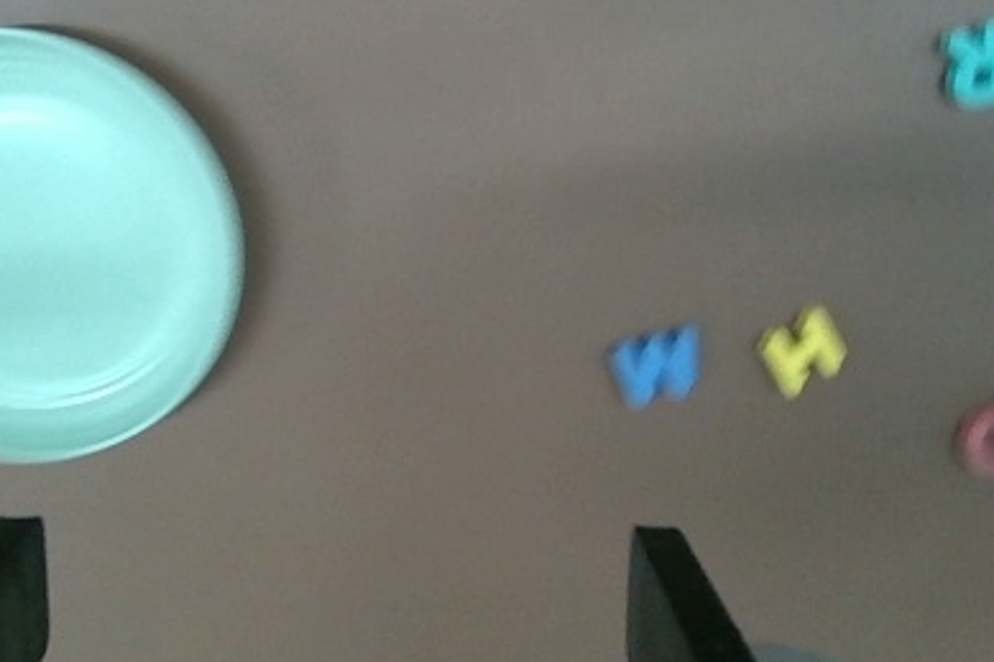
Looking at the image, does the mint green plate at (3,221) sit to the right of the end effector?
no
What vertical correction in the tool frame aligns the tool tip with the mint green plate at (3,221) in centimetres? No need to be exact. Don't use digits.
up: three centimetres
